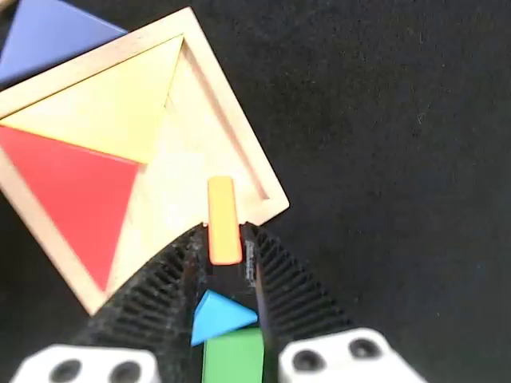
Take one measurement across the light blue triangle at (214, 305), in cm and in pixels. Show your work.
Real size: about 2.8 cm
Edge pixels: (209, 290), (225, 333)
Size in the image = sqrt((225 - 209)^2 + (333 - 290)^2) = 46 px
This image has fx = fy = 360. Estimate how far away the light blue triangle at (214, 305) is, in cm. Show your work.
Distance = focal length * real size / size in the image = 360 * 2.8 / 46 = 21.9 cm
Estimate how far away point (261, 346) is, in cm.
22.3
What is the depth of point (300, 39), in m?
0.218
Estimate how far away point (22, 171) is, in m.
0.173
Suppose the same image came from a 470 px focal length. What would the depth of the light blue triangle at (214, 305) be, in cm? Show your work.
Distance = focal length * real size / size in the image = 470 * 2.8 / 46 = 28.6 cm
